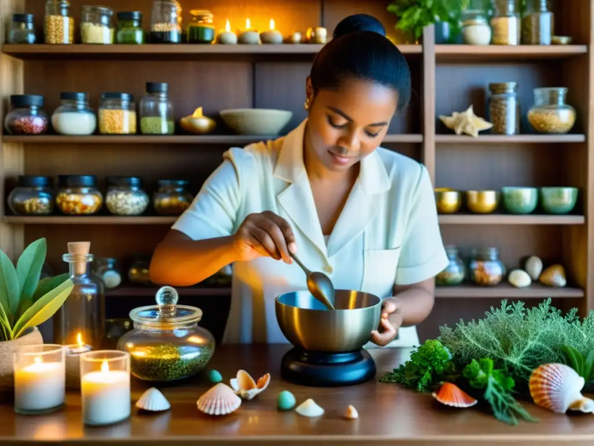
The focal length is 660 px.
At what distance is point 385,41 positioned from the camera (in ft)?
5.40

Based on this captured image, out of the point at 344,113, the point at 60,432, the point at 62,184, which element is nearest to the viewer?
the point at 60,432

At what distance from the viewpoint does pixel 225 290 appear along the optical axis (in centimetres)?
266

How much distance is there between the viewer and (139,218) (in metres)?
2.62

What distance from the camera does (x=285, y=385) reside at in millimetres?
1259

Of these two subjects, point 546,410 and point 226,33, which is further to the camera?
point 226,33

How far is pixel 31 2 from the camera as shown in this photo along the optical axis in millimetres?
2801

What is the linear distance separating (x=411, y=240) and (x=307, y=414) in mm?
943

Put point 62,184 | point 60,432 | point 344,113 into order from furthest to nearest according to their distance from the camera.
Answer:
1. point 62,184
2. point 344,113
3. point 60,432

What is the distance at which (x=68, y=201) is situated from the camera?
102 inches

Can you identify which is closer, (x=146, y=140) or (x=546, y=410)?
(x=546, y=410)

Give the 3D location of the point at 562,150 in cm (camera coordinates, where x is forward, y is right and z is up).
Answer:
(287, 116, 32)

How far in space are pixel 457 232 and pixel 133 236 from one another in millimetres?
1440

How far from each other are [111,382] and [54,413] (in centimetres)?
14

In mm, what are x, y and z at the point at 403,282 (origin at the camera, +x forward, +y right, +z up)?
(1928, 313, -175)

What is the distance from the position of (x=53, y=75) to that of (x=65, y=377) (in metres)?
2.00

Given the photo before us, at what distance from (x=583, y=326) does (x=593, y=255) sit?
4.95 feet

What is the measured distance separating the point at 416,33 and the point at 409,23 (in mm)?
51

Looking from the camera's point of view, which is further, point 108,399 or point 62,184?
point 62,184

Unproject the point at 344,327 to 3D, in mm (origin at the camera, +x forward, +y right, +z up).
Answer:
(1221, 88, -195)

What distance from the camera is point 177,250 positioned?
174 cm

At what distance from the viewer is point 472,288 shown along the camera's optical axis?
266cm

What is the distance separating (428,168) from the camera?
8.57 ft
